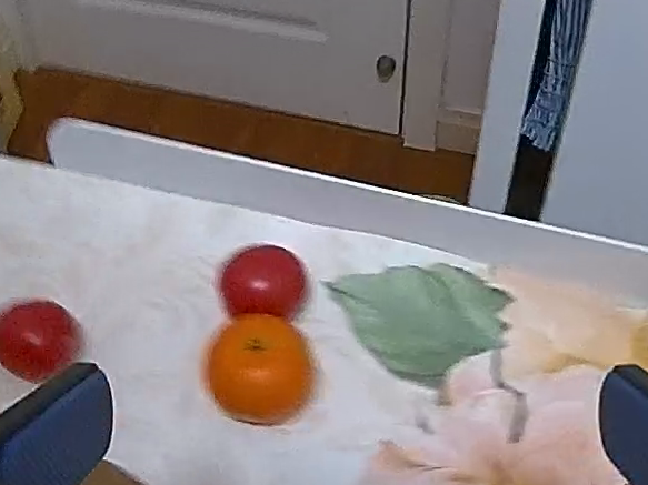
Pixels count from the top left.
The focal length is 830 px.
After rotating the picture a whole turn, is the green fabric leaf at (422,320) on the right or left of the glossy red tomato at (261,280)? Return JSON.
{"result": "right"}
Suppose someone at the camera is told the glossy red tomato at (261,280) is leftward of the green fabric leaf at (422,320). Were they told the truth? Return JSON.
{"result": "yes"}
If each object's y is its pixel distance from the top edge of the image, which is nearer zero, the glossy red tomato at (261,280) or the small orange fruit at (261,365)? Return JSON.
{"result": "the glossy red tomato"}
